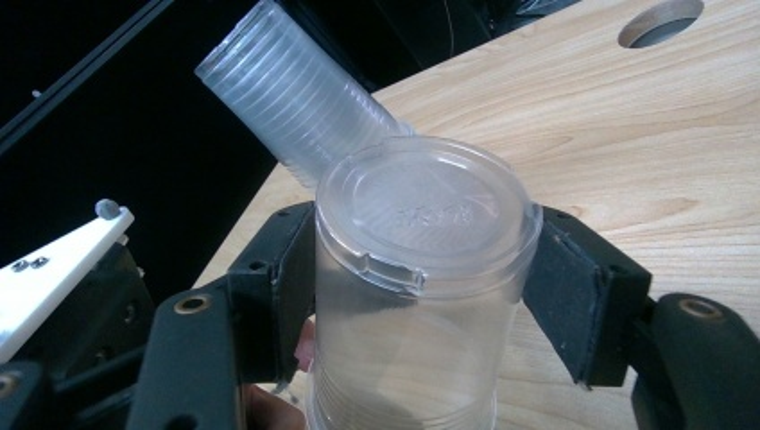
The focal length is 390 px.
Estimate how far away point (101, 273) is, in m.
0.136
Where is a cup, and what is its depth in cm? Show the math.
Location: (429, 215)
Endpoints: (315, 280), (521, 290)
Span in the image = √((521 − 315)² + (290 − 280)²) = 206 px
True span ≈ 4.9 cm
Distance from the camera = focal length × true span ÷ span in the image = 390 × 4.9 ÷ 206 = 9.3 cm
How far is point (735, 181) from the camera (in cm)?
17.7
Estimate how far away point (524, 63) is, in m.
0.360
